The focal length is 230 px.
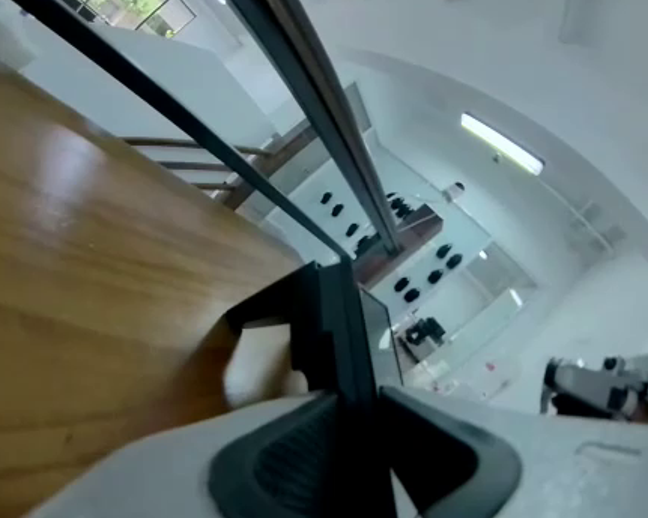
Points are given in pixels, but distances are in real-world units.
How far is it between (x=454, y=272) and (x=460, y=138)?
6.972ft

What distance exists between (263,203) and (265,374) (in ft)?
12.603

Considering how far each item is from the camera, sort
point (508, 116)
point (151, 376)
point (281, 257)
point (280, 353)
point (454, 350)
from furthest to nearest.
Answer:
point (454, 350), point (508, 116), point (281, 257), point (280, 353), point (151, 376)

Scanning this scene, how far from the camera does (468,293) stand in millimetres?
3165

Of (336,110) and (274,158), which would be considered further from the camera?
(274,158)

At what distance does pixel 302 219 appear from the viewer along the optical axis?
60.0cm

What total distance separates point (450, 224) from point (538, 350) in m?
2.127

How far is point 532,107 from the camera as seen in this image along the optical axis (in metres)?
1.001

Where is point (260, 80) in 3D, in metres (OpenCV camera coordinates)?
(-1.010, -2.727, 3.005)

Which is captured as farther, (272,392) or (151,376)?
(272,392)

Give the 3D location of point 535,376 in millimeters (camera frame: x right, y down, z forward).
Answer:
(1755, 960, 1265)

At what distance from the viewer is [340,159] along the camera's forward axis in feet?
1.761

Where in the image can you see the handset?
[334,334]

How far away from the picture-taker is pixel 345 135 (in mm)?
467

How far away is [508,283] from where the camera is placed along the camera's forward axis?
8.593 feet

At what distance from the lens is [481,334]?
98.99 inches

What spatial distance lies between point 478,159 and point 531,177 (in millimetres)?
821

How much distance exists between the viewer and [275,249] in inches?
16.20
